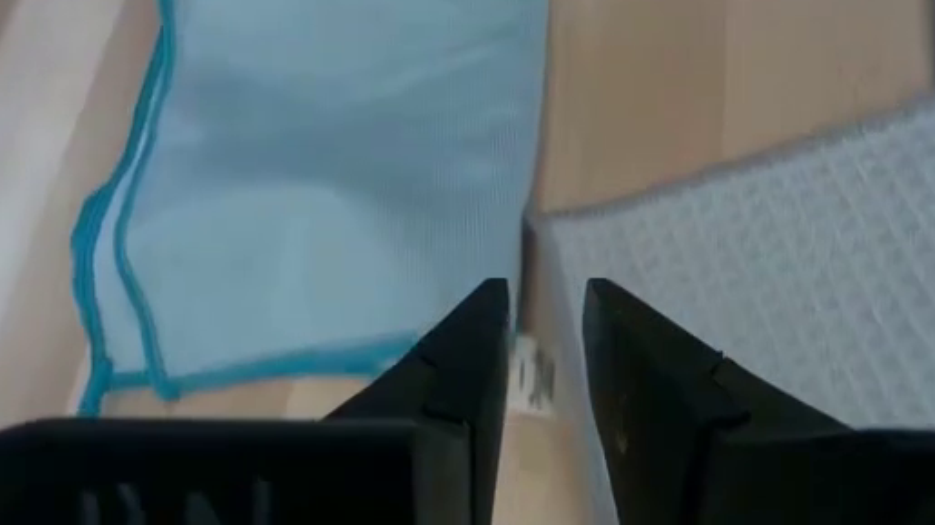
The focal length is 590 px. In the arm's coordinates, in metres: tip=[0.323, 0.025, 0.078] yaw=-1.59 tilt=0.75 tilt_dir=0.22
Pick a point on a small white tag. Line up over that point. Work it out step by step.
Small white tag: at (534, 380)
Where the gripper would land: (585, 357)
Error right in the image ≈ -0.016 m
Error up in the image ≈ -0.006 m
Image right, in the arm's axes = (cos(yaw), sin(yaw)) = (cos(-1.59), sin(-1.59)) = (-0.019, -1.000)
Image up, in the arm's axes = (-sin(yaw), cos(yaw)) = (1.000, -0.019)
Move = error right × image right + error up × image up = -0.016 × (-0.019, -1.000) + (-0.006) × (1.000, -0.019) = (-0.006, 0.016) m
New position = tip + move = (0.323, 0.025) + (-0.006, 0.016) = (0.317, 0.041) m
Distance to move = √((-0.006)² + 0.016²) = 0.017 m
Lined up before the move (within 0.02 m)? 0.017 < 0.02, so yes
